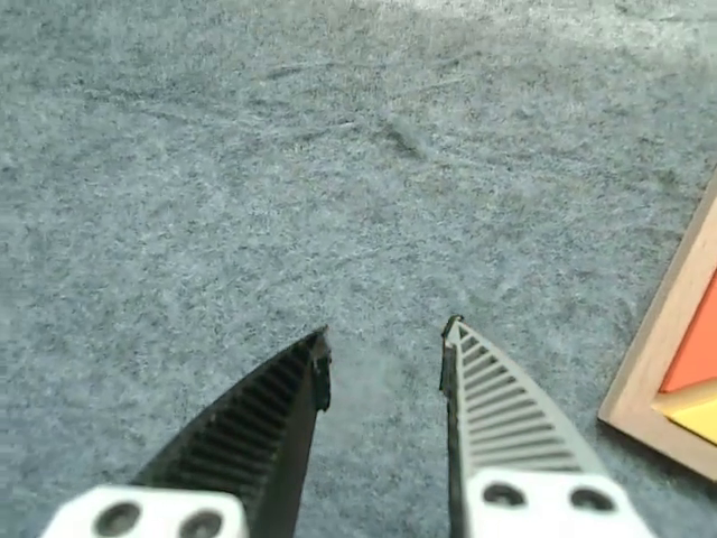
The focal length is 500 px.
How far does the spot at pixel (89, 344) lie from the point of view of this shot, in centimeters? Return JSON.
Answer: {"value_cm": 17.1}
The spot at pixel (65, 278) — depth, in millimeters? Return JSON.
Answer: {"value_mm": 175}
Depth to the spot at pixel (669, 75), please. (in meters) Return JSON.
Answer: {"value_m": 0.179}
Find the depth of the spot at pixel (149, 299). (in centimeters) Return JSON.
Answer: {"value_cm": 17.2}
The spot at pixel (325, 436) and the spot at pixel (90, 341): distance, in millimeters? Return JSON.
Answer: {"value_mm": 85}
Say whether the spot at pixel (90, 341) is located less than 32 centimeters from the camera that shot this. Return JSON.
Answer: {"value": true}
